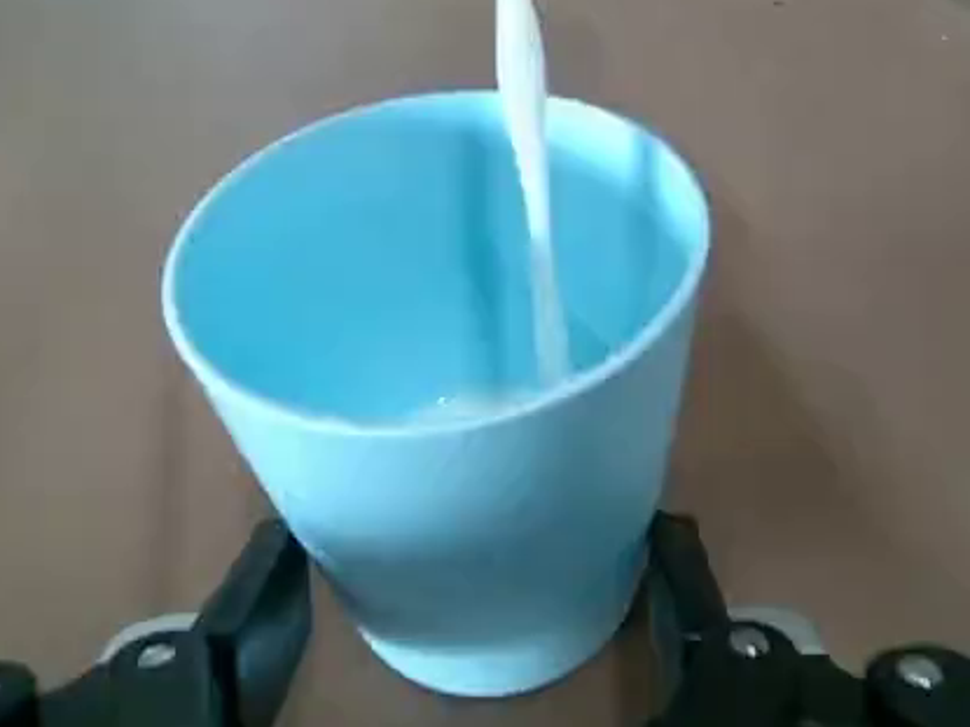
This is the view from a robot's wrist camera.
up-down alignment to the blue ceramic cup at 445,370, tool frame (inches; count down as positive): -1.0
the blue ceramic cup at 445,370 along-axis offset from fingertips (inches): 1.1
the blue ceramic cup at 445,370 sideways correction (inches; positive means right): -0.4
